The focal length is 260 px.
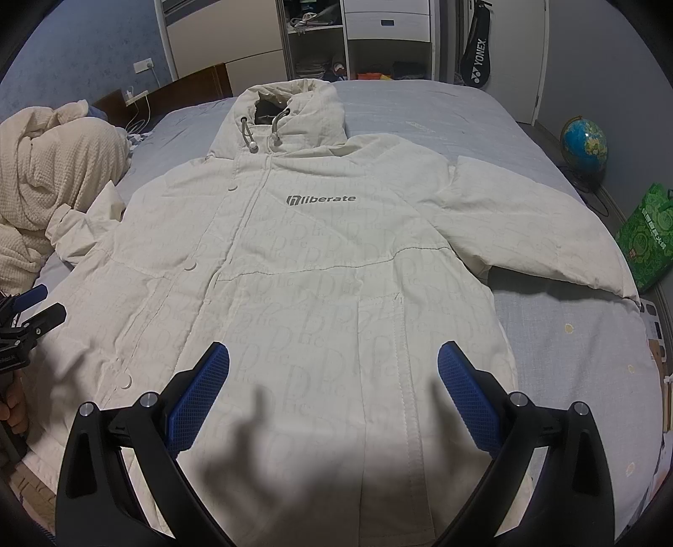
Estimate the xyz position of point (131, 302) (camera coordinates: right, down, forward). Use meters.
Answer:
(-0.225, 0.031, 0.219)

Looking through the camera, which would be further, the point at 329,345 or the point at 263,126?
the point at 263,126

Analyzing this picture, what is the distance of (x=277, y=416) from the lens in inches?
5.38

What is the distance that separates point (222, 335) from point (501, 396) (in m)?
0.193

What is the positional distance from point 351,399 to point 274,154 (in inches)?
14.68

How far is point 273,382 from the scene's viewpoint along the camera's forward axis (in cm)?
15.2

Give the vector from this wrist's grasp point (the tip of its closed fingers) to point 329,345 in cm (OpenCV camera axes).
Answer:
(-0.5, 1.1, 4.2)

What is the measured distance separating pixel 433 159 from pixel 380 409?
0.331m

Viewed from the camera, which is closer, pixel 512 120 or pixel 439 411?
pixel 439 411

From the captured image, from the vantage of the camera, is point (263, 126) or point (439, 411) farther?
point (263, 126)

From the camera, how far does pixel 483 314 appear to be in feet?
0.565

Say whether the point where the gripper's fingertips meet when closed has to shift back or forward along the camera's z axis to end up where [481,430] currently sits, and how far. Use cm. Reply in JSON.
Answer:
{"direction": "back", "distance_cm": 6.5}

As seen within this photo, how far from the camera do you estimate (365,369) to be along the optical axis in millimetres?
157

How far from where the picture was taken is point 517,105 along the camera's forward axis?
135.1cm

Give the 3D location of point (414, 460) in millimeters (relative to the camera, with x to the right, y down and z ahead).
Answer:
(44, 104, 114)

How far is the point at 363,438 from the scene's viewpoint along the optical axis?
4.93 inches

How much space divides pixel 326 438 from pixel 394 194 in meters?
0.253

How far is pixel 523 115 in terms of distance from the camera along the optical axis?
141.3 centimetres

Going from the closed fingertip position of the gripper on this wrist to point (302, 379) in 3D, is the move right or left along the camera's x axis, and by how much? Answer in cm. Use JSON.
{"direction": "left", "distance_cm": 2.2}

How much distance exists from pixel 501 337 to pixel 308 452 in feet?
0.508

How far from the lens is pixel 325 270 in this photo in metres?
0.230

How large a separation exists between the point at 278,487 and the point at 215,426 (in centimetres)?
5.6

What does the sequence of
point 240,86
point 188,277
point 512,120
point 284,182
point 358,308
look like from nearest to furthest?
1. point 358,308
2. point 188,277
3. point 284,182
4. point 512,120
5. point 240,86

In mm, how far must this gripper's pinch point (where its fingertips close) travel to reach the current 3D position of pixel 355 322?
60

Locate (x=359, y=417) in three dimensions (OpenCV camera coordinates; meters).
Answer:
(0.013, 0.083, 0.134)

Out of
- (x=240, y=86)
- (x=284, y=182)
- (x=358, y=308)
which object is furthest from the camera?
(x=240, y=86)

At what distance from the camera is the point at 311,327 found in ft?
0.604
